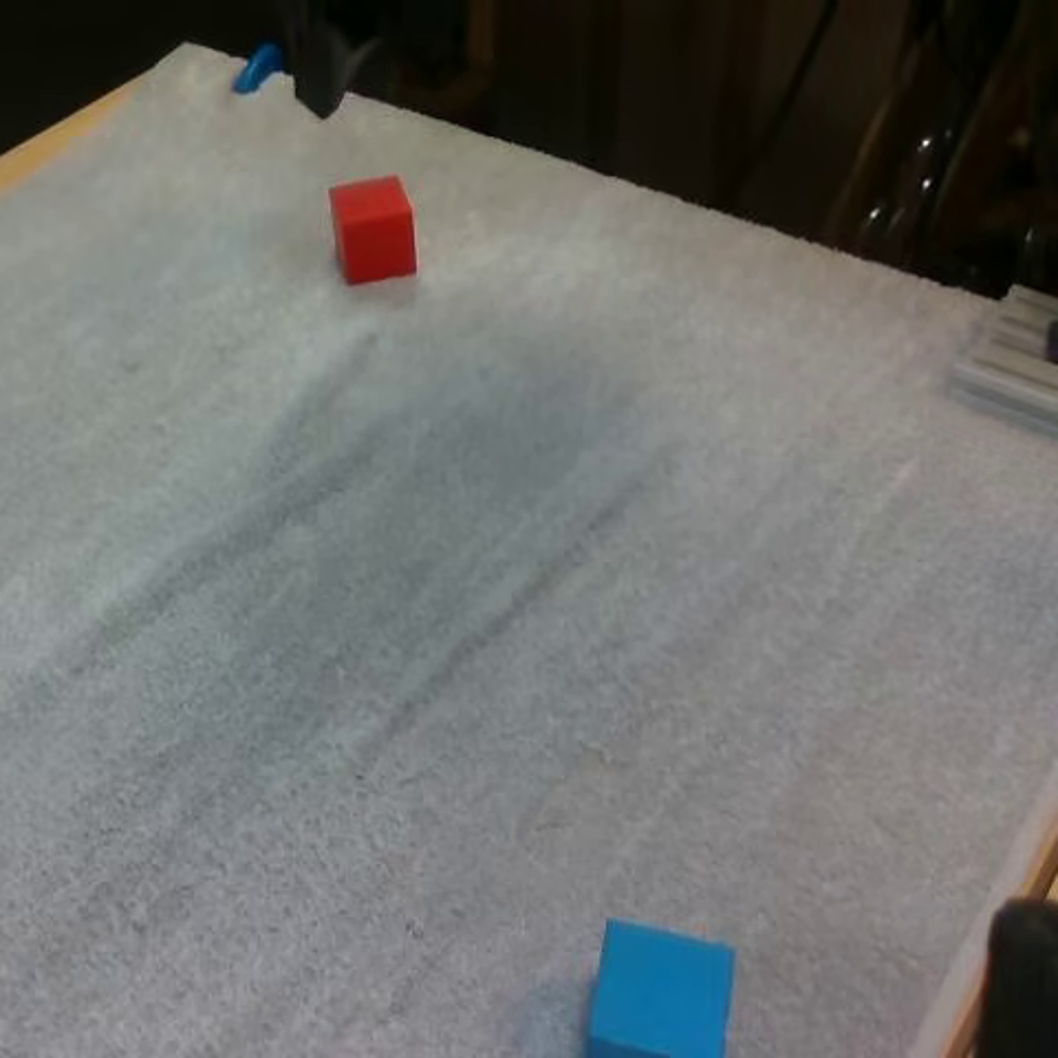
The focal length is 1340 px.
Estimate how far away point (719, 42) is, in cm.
146.4
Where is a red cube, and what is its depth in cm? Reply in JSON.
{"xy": [373, 232], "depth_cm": 63.7}
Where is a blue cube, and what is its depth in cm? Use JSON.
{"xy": [662, 995], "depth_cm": 38.3}
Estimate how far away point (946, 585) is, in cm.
49.1
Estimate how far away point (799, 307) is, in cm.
60.6
